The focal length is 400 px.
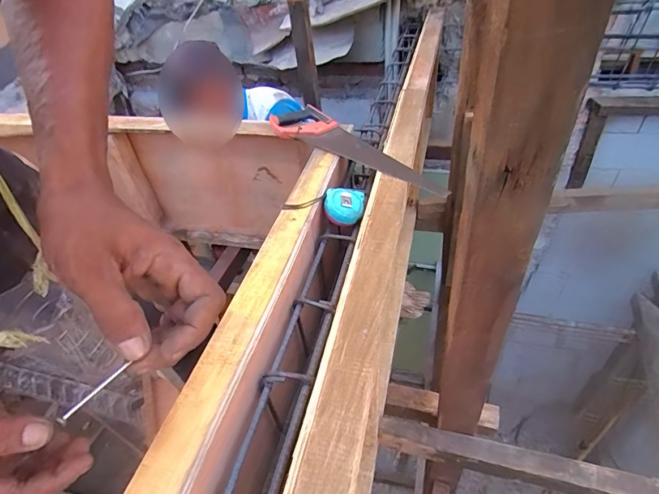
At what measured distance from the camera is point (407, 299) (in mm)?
1352

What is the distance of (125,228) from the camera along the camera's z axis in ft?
0.813

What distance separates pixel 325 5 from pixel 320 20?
0.060 meters

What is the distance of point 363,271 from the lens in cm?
61.8

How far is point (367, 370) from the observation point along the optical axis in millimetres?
500

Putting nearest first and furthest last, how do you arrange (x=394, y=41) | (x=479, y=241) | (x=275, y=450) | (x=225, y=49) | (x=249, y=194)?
(x=479, y=241)
(x=275, y=450)
(x=249, y=194)
(x=394, y=41)
(x=225, y=49)

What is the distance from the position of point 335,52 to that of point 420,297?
104.6 centimetres

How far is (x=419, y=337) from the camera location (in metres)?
2.254

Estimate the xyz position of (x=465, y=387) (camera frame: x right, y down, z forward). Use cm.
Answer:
(22.0, 22.6, 64.1)

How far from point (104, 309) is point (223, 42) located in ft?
6.219

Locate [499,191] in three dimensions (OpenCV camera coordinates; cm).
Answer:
(15.9, -5.2, 37.1)

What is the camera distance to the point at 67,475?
0.947ft

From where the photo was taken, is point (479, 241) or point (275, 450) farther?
point (275, 450)

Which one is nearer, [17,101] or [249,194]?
[249,194]

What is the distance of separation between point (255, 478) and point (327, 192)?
50.0 cm

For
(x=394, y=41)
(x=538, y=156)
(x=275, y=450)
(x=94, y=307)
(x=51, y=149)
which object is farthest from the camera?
(x=394, y=41)

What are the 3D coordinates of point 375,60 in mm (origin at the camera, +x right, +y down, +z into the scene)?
(201, -808, 1725)

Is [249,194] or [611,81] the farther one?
[611,81]

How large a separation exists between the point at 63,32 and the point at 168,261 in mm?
195

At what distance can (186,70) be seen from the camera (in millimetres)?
1914

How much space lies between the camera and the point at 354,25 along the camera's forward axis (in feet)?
5.737

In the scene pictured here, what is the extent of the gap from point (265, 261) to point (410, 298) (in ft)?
2.650

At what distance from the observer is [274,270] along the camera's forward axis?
636 millimetres
